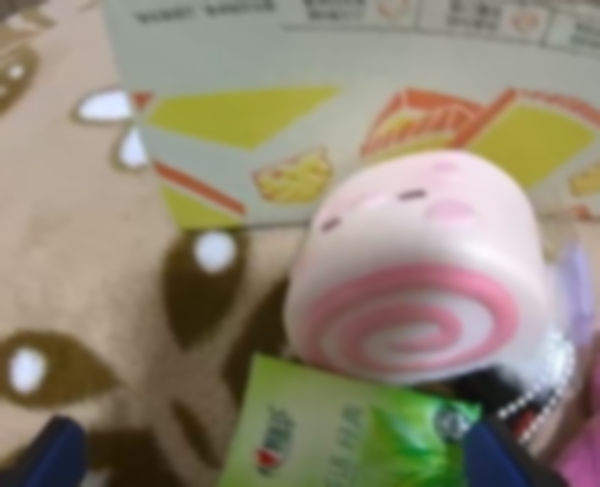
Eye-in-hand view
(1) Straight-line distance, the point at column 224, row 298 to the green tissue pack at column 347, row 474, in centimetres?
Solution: That's roughly 8.3 centimeters.
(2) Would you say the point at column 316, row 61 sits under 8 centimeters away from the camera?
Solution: Nope.
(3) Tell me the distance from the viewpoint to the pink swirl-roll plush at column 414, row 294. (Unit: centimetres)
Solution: Approximately 11.2 centimeters.
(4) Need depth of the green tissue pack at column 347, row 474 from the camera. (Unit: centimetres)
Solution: Looks like 11.7 centimeters.
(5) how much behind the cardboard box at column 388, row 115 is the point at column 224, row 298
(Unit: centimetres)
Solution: About 3.4 centimeters.
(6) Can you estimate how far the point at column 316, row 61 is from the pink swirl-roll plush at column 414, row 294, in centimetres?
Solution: Close to 6.7 centimeters.
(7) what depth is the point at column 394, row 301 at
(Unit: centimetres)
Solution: Somewhere near 11.5 centimeters.
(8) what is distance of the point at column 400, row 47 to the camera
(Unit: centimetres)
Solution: 11.7 centimeters, roughly.
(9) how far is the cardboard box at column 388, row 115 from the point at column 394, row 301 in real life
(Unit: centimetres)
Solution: The distance is about 6.0 centimeters.
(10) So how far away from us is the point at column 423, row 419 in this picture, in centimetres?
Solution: It's 12.7 centimeters away.
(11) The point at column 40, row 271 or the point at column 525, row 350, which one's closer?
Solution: It looks like the point at column 525, row 350 is nearer.
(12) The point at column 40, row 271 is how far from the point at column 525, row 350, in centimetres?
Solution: Close to 18.8 centimeters.
